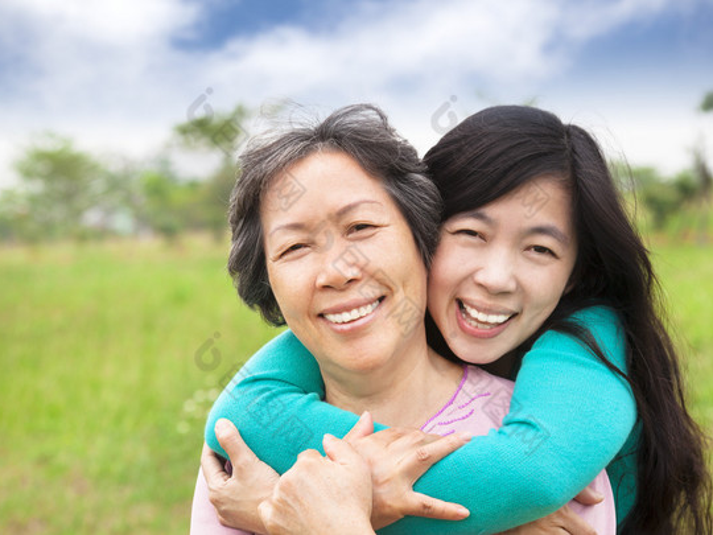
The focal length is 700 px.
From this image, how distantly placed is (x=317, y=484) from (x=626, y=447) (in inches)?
42.9

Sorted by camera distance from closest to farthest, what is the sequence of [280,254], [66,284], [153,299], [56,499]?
1. [280,254]
2. [56,499]
3. [153,299]
4. [66,284]

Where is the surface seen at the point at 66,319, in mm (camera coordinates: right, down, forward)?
(-4294, 763, 10377)

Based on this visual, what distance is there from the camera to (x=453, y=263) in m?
2.05

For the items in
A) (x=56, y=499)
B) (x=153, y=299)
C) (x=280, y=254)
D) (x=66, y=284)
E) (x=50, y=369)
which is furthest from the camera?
(x=66, y=284)

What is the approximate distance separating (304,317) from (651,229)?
17839 mm

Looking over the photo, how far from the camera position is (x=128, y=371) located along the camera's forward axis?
7661 mm

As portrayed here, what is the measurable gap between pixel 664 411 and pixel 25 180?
108ft

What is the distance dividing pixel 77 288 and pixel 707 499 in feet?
38.5

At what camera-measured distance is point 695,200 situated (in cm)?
1801

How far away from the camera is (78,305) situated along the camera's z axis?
11097 mm

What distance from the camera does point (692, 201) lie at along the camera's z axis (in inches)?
711

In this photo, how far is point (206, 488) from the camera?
6.97 ft

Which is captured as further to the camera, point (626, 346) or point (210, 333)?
point (210, 333)

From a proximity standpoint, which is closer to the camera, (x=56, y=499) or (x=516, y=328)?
(x=516, y=328)

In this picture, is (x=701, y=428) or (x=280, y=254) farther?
(x=701, y=428)

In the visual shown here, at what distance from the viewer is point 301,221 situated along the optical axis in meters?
1.82

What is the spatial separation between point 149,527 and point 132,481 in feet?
2.46

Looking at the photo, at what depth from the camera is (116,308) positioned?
34.8 ft

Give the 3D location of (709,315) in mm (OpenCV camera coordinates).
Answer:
(4364, 587, 8576)

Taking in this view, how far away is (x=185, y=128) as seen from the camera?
17.6m

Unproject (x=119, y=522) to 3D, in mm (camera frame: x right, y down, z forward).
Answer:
(-1719, 1848, 5075)

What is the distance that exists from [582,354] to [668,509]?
0.71 m
